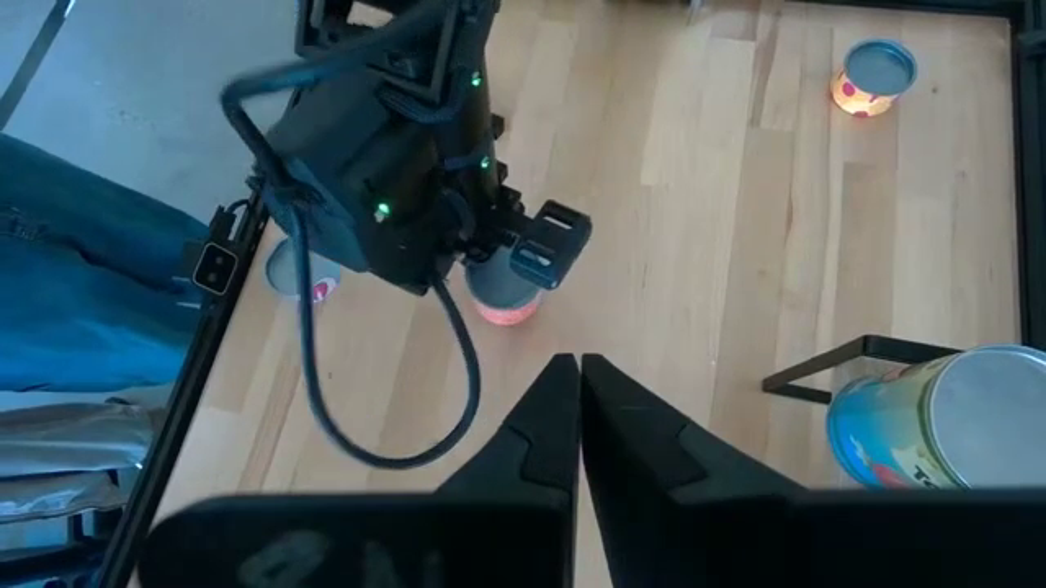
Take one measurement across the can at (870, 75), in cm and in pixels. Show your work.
Actual size ~ 6.3 cm
Edges: (848, 53), (895, 100)
Apparent size = sqrt((895 - 848)**2 + (100 - 53)**2) = 66 px
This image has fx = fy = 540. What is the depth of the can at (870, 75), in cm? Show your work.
Distance = focal length * actual size / apparent size = 540 * 6.3 / 66 = 51.5 cm
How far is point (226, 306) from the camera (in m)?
0.54
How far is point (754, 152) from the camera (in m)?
0.53
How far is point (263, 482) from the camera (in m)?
0.48
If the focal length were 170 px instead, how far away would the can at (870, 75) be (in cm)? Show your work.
Distance = focal length * actual size / apparent size = 170 * 6.3 / 66 = 16.2 cm
